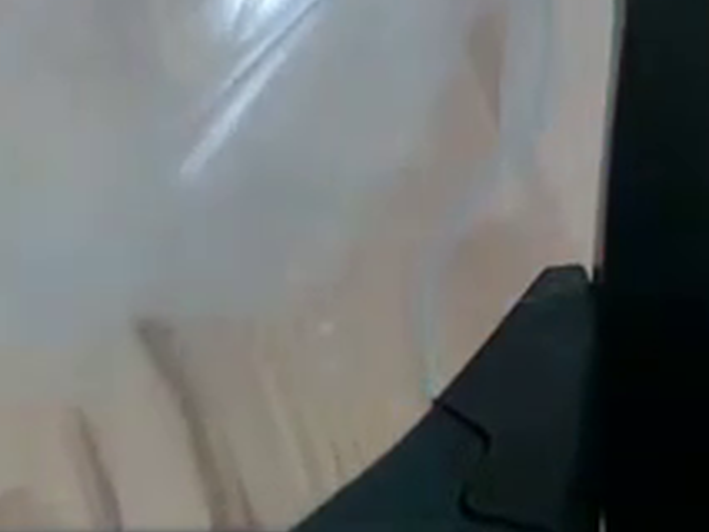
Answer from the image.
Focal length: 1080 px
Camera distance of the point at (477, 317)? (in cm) 33.7cm or so.
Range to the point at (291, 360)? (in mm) 349mm.
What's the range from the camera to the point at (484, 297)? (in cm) Its depth is about 33.7cm.
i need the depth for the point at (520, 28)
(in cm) 34.6cm, roughly.
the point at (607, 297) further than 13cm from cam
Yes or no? No.
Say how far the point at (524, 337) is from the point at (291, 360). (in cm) Best guess: 26.7cm.
